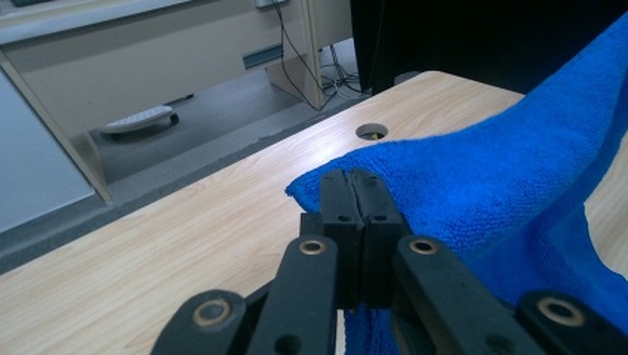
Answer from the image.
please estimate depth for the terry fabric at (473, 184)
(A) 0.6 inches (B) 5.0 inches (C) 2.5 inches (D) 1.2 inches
(B)
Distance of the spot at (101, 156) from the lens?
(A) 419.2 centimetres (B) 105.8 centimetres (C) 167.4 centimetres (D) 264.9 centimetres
(C)
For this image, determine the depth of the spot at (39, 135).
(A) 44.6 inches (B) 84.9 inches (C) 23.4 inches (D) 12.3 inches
(A)
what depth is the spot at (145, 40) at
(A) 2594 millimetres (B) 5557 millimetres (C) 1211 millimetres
(C)
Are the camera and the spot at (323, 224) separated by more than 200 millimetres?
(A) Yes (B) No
(B)
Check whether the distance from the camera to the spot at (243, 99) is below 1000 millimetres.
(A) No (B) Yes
(A)
